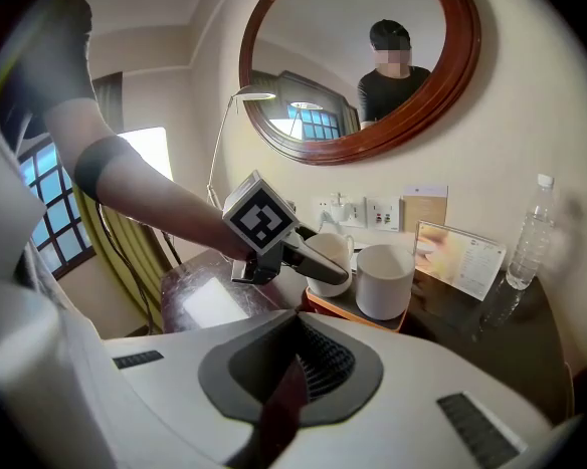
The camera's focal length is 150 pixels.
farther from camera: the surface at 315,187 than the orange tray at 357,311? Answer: yes
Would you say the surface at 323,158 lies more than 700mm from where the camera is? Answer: no
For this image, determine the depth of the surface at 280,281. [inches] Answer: 14.7in
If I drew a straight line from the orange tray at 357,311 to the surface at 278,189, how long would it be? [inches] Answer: 21.2in
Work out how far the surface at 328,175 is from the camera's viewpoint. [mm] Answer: 434mm
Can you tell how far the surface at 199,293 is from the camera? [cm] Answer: 39.0cm
